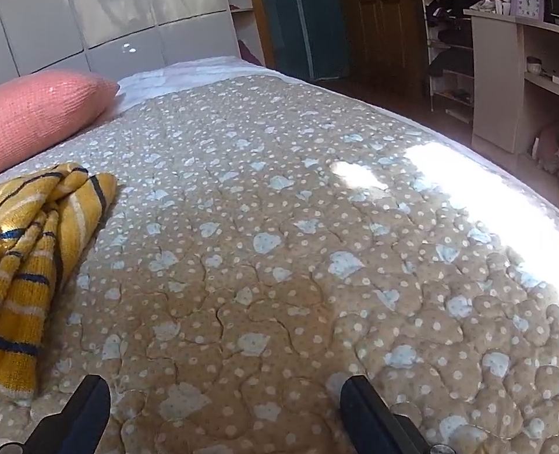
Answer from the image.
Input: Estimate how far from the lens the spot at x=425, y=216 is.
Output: 19.4 centimetres.
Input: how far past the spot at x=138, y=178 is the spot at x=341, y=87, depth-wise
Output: 255.9 centimetres.
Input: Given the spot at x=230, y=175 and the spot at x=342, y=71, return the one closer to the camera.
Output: The spot at x=230, y=175.
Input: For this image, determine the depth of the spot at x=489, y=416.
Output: 9.5 centimetres.
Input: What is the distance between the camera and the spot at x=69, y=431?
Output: 6.5 centimetres.
